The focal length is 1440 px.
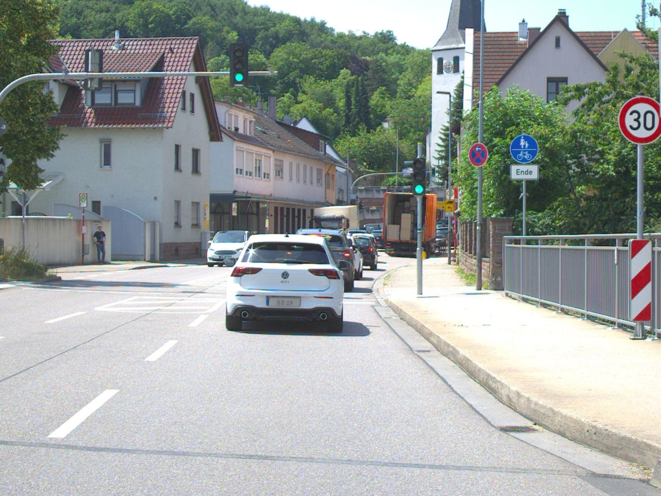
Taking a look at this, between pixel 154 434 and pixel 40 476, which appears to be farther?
pixel 154 434

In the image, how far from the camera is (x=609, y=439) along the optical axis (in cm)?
960

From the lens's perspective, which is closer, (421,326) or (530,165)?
(421,326)

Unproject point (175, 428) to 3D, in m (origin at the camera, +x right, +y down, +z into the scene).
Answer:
(-1.16, 1.35, 10.84)

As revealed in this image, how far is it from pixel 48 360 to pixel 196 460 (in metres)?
6.92

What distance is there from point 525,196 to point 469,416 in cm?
2570

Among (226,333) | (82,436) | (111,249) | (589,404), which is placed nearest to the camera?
(82,436)

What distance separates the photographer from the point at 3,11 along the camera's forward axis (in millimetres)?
39773

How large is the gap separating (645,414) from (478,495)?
2.78 meters

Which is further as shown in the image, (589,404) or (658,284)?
(658,284)

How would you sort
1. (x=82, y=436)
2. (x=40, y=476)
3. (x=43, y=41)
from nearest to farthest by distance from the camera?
(x=40, y=476), (x=82, y=436), (x=43, y=41)

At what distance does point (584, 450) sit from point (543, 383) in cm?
310

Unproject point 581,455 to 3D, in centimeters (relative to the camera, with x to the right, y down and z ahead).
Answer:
(168, 138, 960)

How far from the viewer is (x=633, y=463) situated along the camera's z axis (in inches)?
363

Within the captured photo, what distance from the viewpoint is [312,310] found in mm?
20545

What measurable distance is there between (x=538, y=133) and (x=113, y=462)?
21833 millimetres

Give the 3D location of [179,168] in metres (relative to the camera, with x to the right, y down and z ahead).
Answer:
(-7.71, -4.01, 73.59)

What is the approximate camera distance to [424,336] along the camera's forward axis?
20.9 meters

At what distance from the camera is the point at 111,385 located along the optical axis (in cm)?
1354

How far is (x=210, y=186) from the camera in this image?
79.2m

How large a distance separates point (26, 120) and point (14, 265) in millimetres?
3929

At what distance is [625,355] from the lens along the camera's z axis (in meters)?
15.6

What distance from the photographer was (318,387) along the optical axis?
13701 mm
